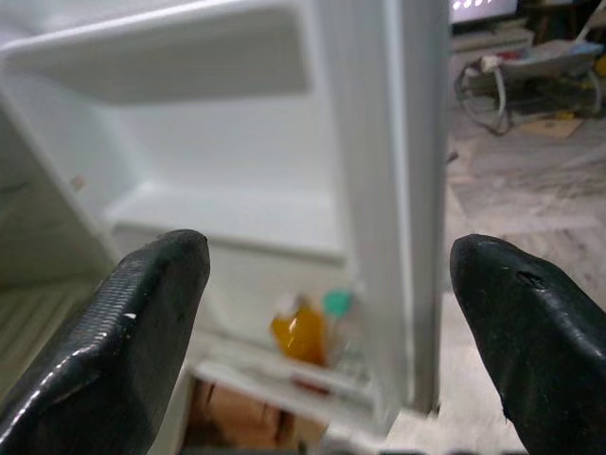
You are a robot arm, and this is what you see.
How far away does the spot at (454,411) sit from the point where this was shot? Tell me briefly. -> 80.7 centimeters from the camera.
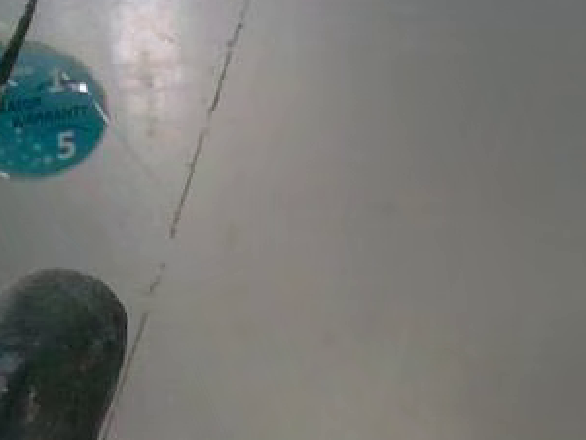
How far away does the spot at (0,370) sit from the point where this was shot? Tell me briefly. -> 7.1 centimeters from the camera.
